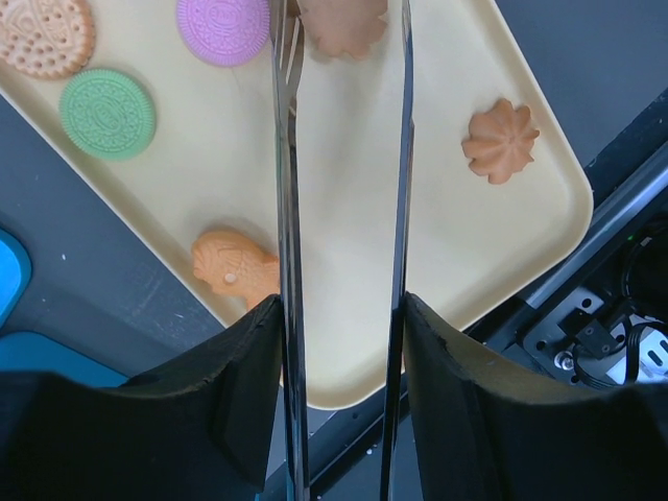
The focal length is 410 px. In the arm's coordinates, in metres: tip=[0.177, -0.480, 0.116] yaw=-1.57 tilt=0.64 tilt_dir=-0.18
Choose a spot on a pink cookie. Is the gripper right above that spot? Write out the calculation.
Pink cookie: pixel (222, 28)
Spot straight below the gripper: (322, 245)
Gap right in the image ~ -0.048 m
Gap up in the image ~ 0.115 m
Image right, in the arm's axes = (cos(yaw), sin(yaw)) = (cos(-1.57), sin(-1.57)) = (0.001, -1.000)
Image up, in the arm's axes = (-sin(yaw), cos(yaw)) = (1.000, 0.001)
Move = gap right * image right + gap up * image up = -0.048 * (0.001, -1.000) + 0.115 * (1.000, 0.001) = (0.115, 0.048) m
Goal = tip + move = (0.177, -0.480) + (0.115, 0.048) = (0.292, -0.432) m
Length of the move = sqrt(0.115**2 + 0.048**2) = 0.125 m
Lined up (within 0.02 m)? 0.125 >= 0.02, so no
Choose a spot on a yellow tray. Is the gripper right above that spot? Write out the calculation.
Yellow tray: pixel (438, 271)
Spot straight below the gripper: (322, 245)
Gap right in the image ~ 0.073 m
Gap up in the image ~ -0.019 m
Image right, in the arm's axes = (cos(yaw), sin(yaw)) = (cos(-1.57), sin(-1.57)) = (0.001, -1.000)
Image up, in the arm's axes = (-sin(yaw), cos(yaw)) = (1.000, 0.001)
Move = gap right * image right + gap up * image up = 0.073 * (0.001, -1.000) + (-0.019) * (1.000, 0.001) = (-0.019, -0.073) m
Goal = tip + move = (0.177, -0.480) + (-0.019, -0.073) = (0.158, -0.553) m
Length of the move = sqrt((-0.019)**2 + (-0.073)**2) = 0.075 m
Lined up (within 0.02 m)? 0.075 >= 0.02, so no
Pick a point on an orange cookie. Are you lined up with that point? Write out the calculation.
Orange cookie: pixel (342, 26)
Spot straight below the gripper: (322, 245)
Gap right in the image ~ 0.012 m
Gap up in the image ~ 0.117 m
Image right, in the arm's axes = (cos(yaw), sin(yaw)) = (cos(-1.57), sin(-1.57)) = (0.001, -1.000)
Image up, in the arm's axes = (-sin(yaw), cos(yaw)) = (1.000, 0.001)
Move = gap right * image right + gap up * image up = 0.012 * (0.001, -1.000) + 0.117 * (1.000, 0.001) = (0.117, -0.012) m
Goal = tip + move = (0.177, -0.480) + (0.117, -0.012) = (0.294, -0.492) m
Length of the move = sqrt(0.117**2 + (-0.012)**2) = 0.118 m
Lined up (within 0.02 m)? 0.118 >= 0.02, so no
